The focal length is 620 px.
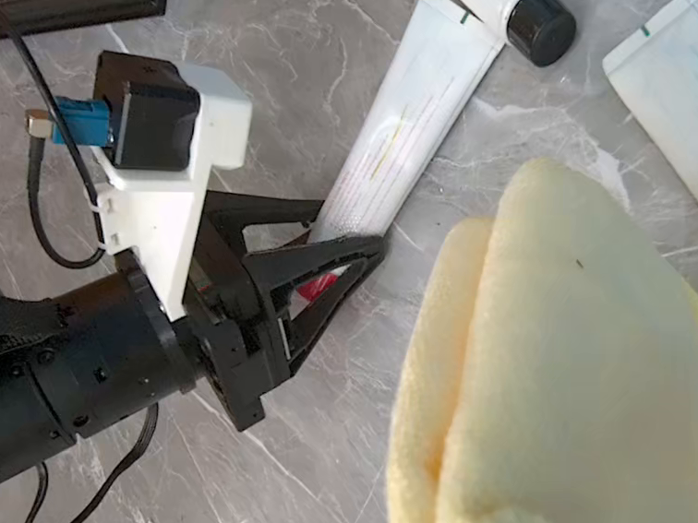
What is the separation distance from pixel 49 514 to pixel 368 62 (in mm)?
404

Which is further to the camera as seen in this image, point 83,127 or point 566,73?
point 566,73

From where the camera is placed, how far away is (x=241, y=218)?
1.112ft

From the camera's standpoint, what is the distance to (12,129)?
623mm

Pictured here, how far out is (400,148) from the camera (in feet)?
1.09

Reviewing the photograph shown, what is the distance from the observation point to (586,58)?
0.931 feet

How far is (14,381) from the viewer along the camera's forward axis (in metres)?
0.28

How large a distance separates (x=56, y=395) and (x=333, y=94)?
207 millimetres

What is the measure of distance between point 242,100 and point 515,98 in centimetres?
13.3

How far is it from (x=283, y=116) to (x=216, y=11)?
0.335 feet

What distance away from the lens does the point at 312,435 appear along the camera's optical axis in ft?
1.22

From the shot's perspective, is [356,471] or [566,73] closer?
[566,73]

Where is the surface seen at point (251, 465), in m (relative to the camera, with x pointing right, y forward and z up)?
(-0.054, 0.399, -0.116)

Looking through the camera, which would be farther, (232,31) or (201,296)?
(232,31)

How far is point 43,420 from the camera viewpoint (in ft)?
0.94

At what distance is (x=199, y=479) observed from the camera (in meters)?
0.43

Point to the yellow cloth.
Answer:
(632,460)

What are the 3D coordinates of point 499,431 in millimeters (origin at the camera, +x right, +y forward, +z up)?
(22, 87, -23)
